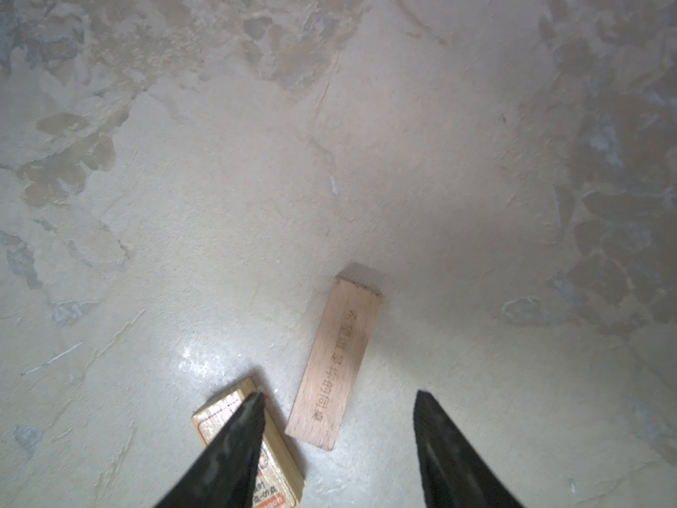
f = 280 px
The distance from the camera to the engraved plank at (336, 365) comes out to 5.5 inches.
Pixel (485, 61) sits 5.7 inches from the camera.
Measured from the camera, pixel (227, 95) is 6.0 inches away.
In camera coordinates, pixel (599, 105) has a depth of 5.6 inches.
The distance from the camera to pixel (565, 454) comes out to 5.8 inches.
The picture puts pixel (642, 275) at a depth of 5.6 inches.
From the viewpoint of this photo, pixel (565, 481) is 5.8 inches away.
